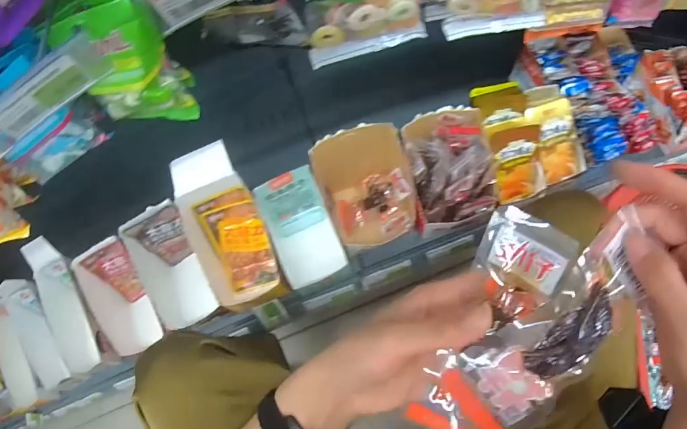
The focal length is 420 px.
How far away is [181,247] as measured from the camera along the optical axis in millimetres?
632

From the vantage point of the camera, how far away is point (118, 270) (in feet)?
1.885

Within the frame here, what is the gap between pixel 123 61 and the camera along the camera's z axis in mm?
299

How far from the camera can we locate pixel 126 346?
59.7 centimetres

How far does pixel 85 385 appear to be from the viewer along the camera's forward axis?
1.883ft

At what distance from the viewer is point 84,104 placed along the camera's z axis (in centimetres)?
38.3

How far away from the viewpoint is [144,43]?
0.981 ft

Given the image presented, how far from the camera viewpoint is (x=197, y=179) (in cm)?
52.3

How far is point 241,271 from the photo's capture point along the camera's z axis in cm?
62.7

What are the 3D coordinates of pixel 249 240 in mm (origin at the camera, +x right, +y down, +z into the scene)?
(-139, 36, 608)
